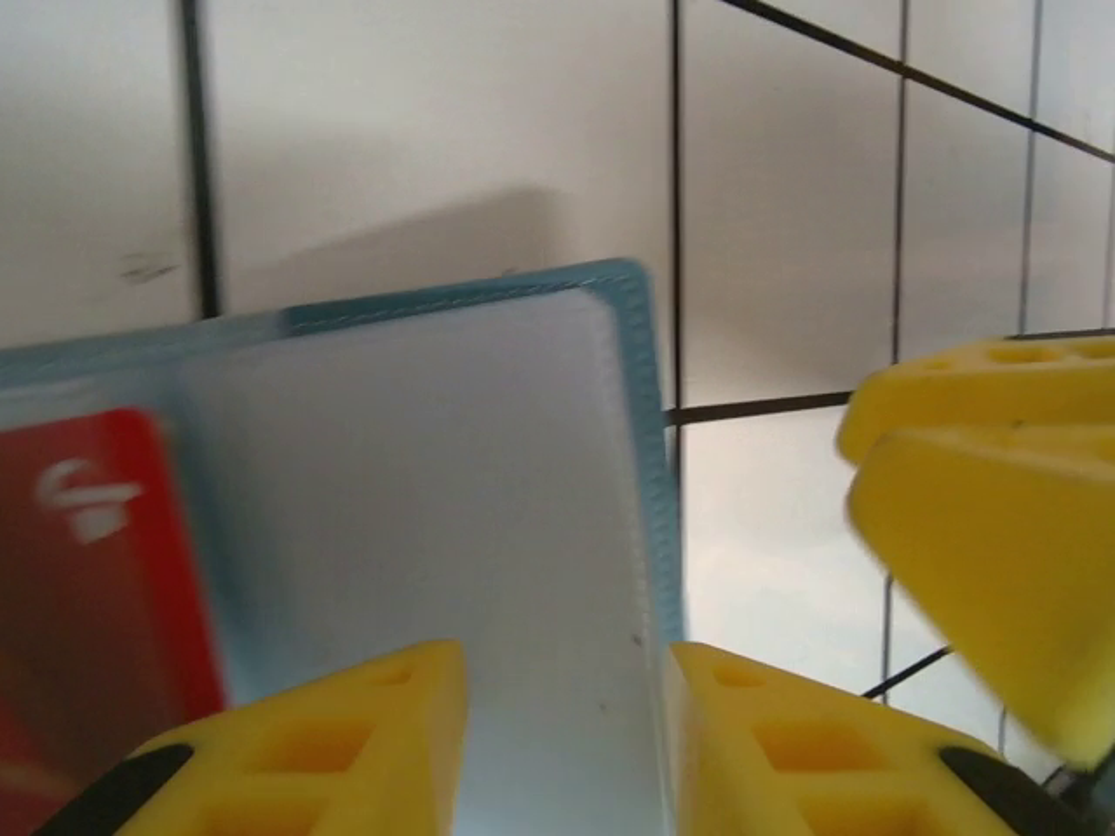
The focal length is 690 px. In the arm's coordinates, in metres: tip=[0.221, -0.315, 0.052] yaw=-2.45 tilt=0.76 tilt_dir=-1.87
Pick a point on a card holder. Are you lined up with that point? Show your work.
Card holder: pixel (453, 523)
Where the gripper would land if lowered straight down: (449, 609)
Offset right in the image: about 0.001 m
Offset up in the image: about 0.015 m
Image right, in the arm's axes = (cos(yaw), sin(yaw)) = (cos(-2.45), sin(-2.45)) = (-0.770, -0.638)
Image up, in the arm's axes = (-sin(yaw), cos(yaw)) = (0.638, -0.770)
Move = offset right * image right + offset up * image up = 0.001 * (-0.770, -0.638) + 0.015 * (0.638, -0.770) = (0.009, -0.012) m
New position = tip + move = (0.221, -0.315) + (0.009, -0.012) = (0.230, -0.327) m
Distance to move = sqrt(0.009^2 + (-0.012)^2) = 0.015 m
Lined up (within 0.02 m)? 0.015 < 0.02, so yes
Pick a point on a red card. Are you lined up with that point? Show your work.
Red card: pixel (96, 575)
Where the gripper would land if lowered straight down: (449, 609)
Offset right in the image: about -0.050 m
Offset up in the image: about 0.016 m
Image right, in the arm's axes = (cos(yaw), sin(yaw)) = (cos(-2.45), sin(-2.45)) = (-0.770, -0.638)
Image up, in the arm's axes = (-sin(yaw), cos(yaw)) = (0.638, -0.770)
Move = offset right * image right + offset up * image up = -0.050 * (-0.770, -0.638) + 0.016 * (0.638, -0.770) = (0.049, 0.020) m
New position = tip + move = (0.221, -0.315) + (0.049, 0.020) = (0.270, -0.295) m
Distance to move = sqrt(0.049^2 + 0.020^2) = 0.053 m
Lined up (within 0.02 m)? 0.053 >= 0.02, so no
